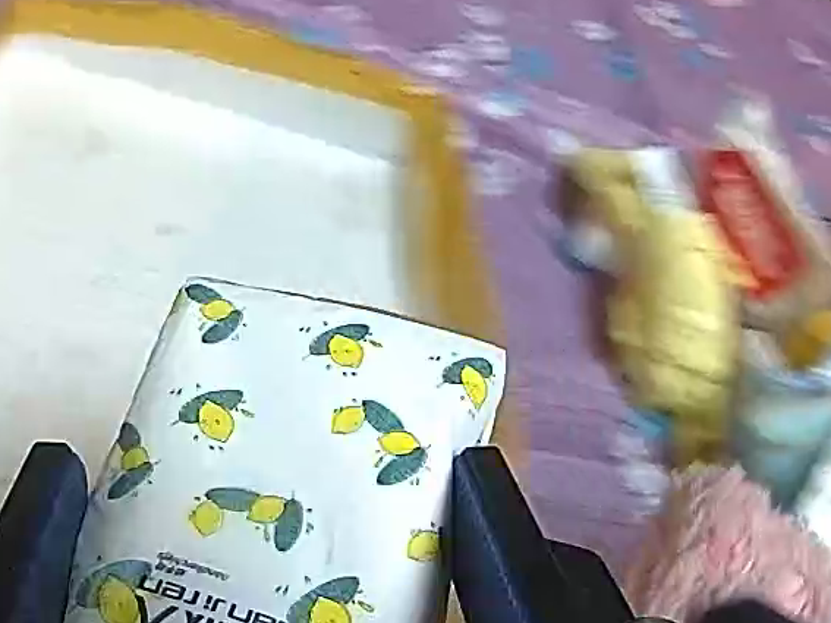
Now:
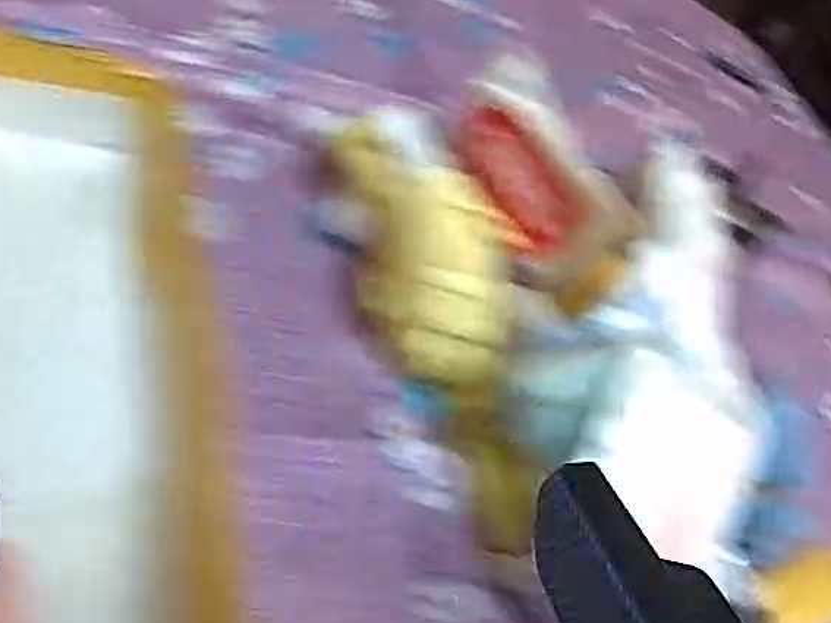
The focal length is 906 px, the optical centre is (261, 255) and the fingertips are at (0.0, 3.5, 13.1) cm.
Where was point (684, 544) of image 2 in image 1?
out of view
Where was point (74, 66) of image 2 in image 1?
[341, 72]
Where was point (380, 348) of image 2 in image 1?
[622, 375]
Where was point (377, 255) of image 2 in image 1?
[626, 287]
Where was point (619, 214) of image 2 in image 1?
out of view
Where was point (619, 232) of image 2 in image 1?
out of view
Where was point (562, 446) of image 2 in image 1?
[790, 489]
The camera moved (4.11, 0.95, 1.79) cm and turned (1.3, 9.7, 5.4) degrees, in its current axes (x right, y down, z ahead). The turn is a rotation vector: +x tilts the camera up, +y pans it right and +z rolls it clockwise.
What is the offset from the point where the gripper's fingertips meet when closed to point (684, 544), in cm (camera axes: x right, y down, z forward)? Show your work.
Same point in image 1: out of view, so can't triangulate
Depth ≈ 25.9 cm
Right of the camera ≈ 13.6 cm
Down from the camera ≈ 9.3 cm
Offset = (right, down, depth) - fingertips = (13.6, 9.3, 25.9) - (0.0, 3.5, 13.1) = (13.6, 5.8, 12.8) cm
Between the fingers? no
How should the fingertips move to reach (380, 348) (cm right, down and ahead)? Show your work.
Same point in image 1: (622, 375)
Lens distortion: too large to triangulate
Depth ≈ 34.1 cm
Right of the camera = (x - centre x) * depth / focal length = (380 - 261) * 34.1 / 906 = 4.5 cm
Down from the camera = (y - centre y) * depth / focal length = (348 - 255) * 34.1 / 906 = 3.5 cm
Offset = (right, down, depth) - fingertips = (4.5, 3.5, 34.1) - (0.0, 3.5, 13.1) = (4.5, 0.0, 21.0) cm
Between the fingers? no
